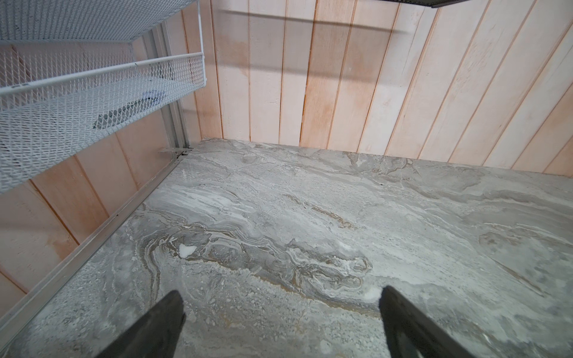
Relative to the spot at pixel (x=86, y=19), the spot at pixel (x=164, y=117) is further back by 22.5 centimetres.
Relative to the spot at pixel (x=48, y=128), the spot at pixel (x=170, y=77) is further back by 13.4 centimetres.
Relative to the spot at pixel (x=360, y=285), the spot at pixel (x=476, y=163) is further back by 24.2 centimetres.
